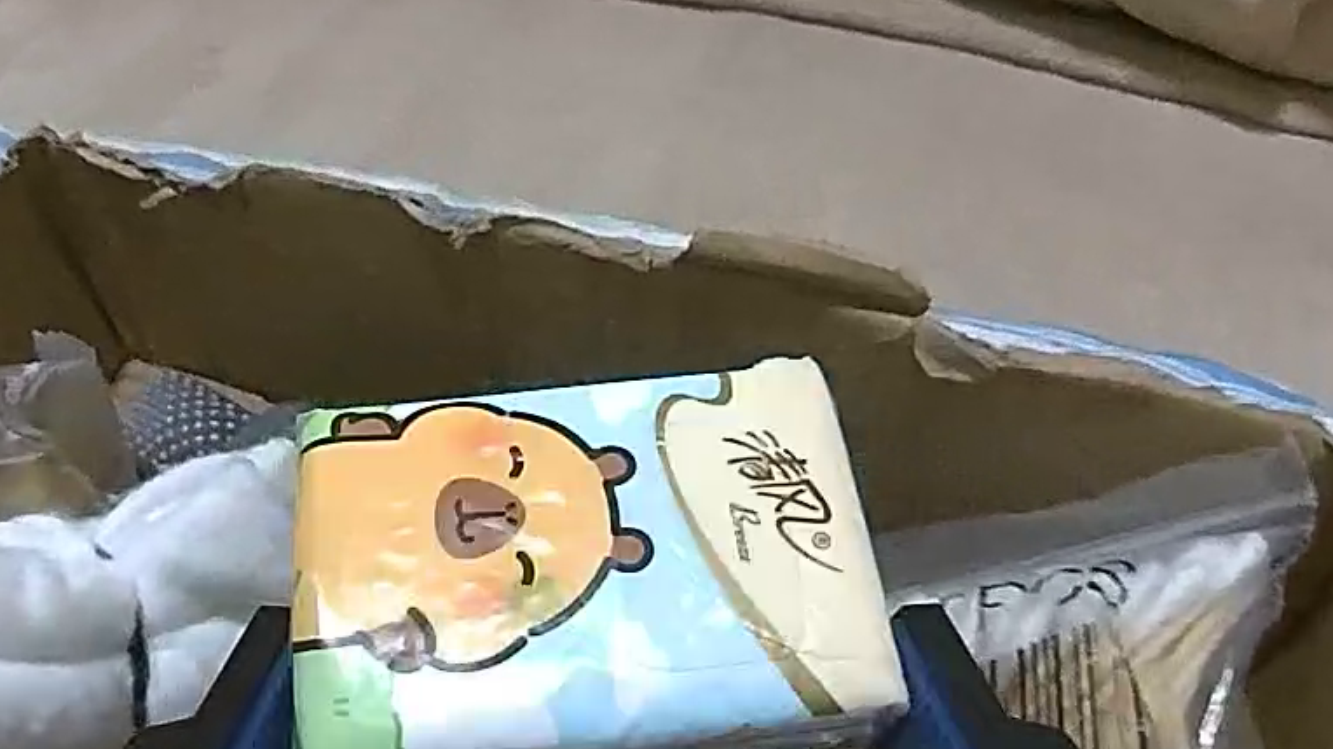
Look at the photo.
To centre the torn cardboard box at <442, 264> in the frame, would a right or left pan of the camera help? Left.
If you covered the half of the photo that does show the part of the torn cardboard box at <442, 264>, which half would stay visible, left or right? Right.
